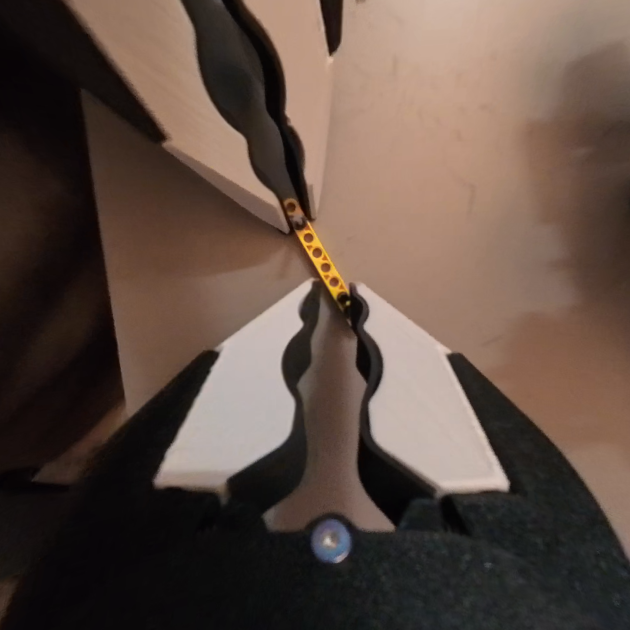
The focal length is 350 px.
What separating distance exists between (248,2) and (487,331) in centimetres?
16.4

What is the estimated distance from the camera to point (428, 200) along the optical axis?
0.167 m

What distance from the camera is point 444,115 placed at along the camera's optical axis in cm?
16.0

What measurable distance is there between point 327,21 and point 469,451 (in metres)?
0.129

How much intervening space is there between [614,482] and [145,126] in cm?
28.1

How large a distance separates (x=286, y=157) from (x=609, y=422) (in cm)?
21.7

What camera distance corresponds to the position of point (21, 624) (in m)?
0.049

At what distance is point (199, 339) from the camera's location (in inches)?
7.34

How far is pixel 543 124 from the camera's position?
0.518 ft

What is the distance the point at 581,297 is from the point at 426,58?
139mm

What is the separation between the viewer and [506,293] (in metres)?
0.173

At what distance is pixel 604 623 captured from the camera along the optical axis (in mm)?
44

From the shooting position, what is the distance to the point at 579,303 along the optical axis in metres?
0.172

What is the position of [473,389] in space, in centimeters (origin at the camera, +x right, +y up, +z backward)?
(3.8, -1.8, -8.1)

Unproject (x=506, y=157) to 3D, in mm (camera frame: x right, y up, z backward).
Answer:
(92, 75, -162)

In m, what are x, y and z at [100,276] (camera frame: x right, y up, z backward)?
(-0.117, 0.021, -0.203)

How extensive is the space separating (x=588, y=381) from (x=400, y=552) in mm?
187

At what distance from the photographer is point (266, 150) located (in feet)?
0.552
